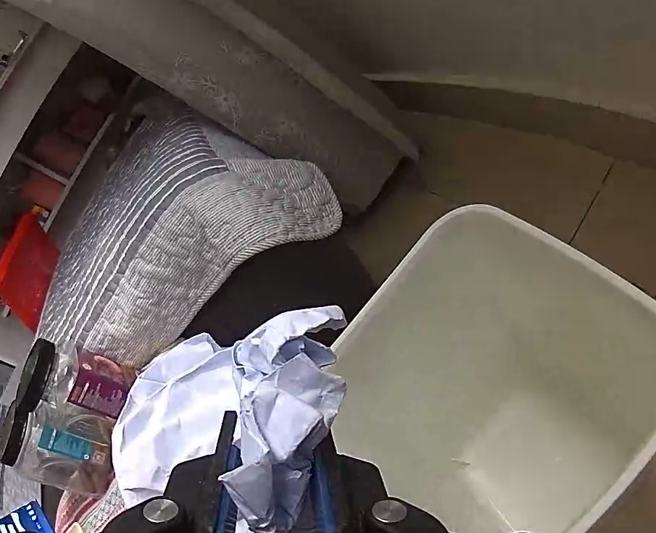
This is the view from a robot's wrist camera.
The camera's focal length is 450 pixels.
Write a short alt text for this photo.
A gripper holds crumpled paper beside an open white bin, with clear jars and a grey striped quilted cloth nearby.
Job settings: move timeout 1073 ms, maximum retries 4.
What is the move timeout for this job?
The move timeout is 1073 ms.
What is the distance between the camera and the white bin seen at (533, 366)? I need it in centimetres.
around 41.7 centimetres
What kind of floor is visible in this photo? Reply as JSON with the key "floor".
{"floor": "beige tiles"}
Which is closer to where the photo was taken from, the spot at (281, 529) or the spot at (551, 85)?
the spot at (281, 529)
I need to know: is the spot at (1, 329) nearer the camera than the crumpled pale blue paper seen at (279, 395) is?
no
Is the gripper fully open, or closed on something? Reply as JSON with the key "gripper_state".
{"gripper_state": "closed on something"}
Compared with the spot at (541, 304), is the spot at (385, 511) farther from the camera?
no
